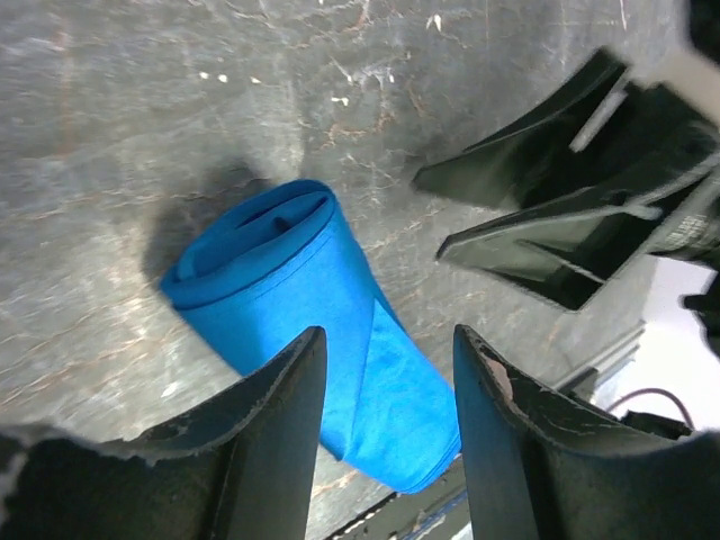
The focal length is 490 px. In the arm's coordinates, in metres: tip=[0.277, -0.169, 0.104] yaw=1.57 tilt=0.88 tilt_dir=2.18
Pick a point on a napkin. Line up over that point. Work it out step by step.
Napkin: at (293, 264)
Going straight down, the gripper lands at: (284, 277)
Error right in the picture ≈ 0.004 m
Error up in the picture ≈ 0.005 m
Picture right, in the arm's axes = (cos(yaw), sin(yaw)) = (cos(1.57), sin(1.57)) = (0.001, 1.000)
Picture up, in the arm's axes = (-sin(yaw), cos(yaw)) = (-1.000, 0.001)
Move = error right · picture right + error up · picture up = 0.004 · (0.001, 1.000) + 0.005 · (-1.000, 0.001) = (-0.005, 0.004) m
Target = tip + move = (0.277, -0.169) + (-0.005, 0.004) = (0.272, -0.165) m
Distance to move = √((-0.005)² + 0.004²) = 0.006 m
Lined up before moving (within 0.02 m)? 0.006 < 0.02, so yes
